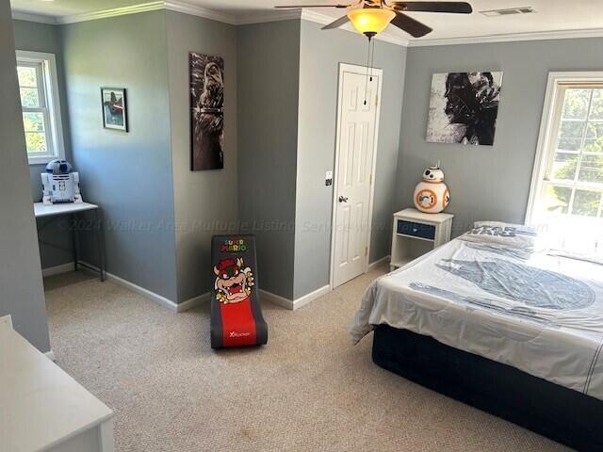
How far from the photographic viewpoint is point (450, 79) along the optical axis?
450 centimetres

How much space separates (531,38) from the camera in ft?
13.2

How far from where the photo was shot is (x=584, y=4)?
9.51ft

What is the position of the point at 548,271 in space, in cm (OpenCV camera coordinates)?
(190, 35, 338)

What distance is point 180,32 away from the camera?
3383 mm

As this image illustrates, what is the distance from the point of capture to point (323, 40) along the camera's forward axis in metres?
3.63

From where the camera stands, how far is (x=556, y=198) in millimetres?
4227

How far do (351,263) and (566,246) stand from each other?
1.99 meters

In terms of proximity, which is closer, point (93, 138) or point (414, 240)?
point (93, 138)

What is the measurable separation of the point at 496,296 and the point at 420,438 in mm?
1047

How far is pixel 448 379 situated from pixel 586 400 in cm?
74

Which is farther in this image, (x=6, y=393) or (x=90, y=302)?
(x=90, y=302)

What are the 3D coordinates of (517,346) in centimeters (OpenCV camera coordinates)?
(122, 68, 247)

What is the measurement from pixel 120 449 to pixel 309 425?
1.02m

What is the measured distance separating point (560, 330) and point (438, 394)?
0.86 m

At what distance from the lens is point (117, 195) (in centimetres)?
415

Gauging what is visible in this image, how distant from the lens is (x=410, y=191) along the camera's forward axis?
16.4 ft

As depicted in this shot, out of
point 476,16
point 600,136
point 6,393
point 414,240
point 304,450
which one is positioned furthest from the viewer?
point 414,240

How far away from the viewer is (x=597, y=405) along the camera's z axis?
7.46ft

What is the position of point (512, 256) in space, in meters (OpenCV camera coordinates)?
(1.78, 0.26, 3.71)

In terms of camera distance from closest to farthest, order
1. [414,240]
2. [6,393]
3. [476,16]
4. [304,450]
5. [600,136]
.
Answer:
[6,393] → [304,450] → [476,16] → [600,136] → [414,240]

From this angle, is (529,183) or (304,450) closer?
(304,450)

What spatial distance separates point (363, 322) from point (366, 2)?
2049 mm
